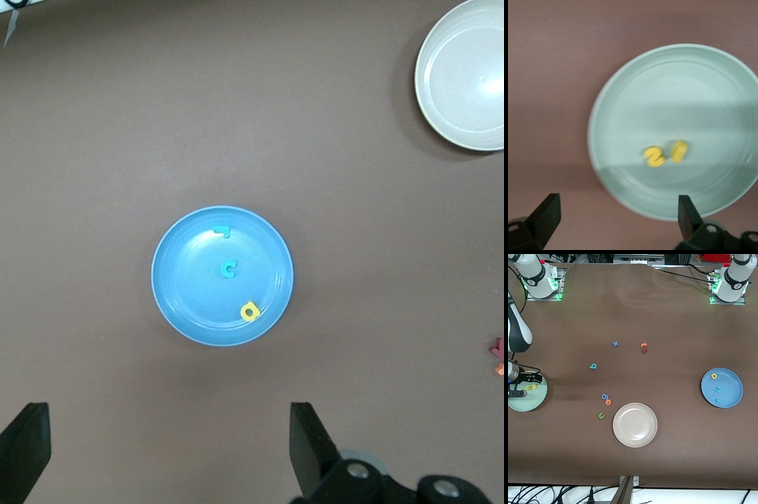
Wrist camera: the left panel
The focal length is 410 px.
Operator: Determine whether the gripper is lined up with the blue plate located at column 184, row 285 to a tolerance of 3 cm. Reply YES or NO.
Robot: YES.
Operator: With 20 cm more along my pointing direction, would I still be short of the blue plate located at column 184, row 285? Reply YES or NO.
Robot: YES.
